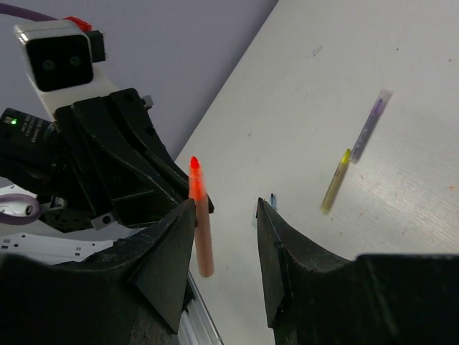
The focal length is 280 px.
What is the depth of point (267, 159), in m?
0.56
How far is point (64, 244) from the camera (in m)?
0.49
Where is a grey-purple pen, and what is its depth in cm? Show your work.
Pixel: (384, 95)
Edge pixels: (351, 162), (387, 90)
Size in pixels = √((387 - 351)² + (162 - 90)²) = 80 px
True size ≈ 12.3 cm
Distance = focal length × true size / size in pixels = 280 × 12.3 / 80 = 43.0 cm
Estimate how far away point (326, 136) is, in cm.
48.0
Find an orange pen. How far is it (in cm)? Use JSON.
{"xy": [203, 238], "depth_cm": 18.3}
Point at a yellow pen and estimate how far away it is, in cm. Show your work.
Pixel: (330, 195)
Edge pixels: (323, 212), (349, 150)
Size in pixels = √((349 - 323)² + (212 - 150)²) = 67 px
True size ≈ 10.5 cm
Distance = focal length × true size / size in pixels = 280 × 10.5 / 67 = 43.9 cm
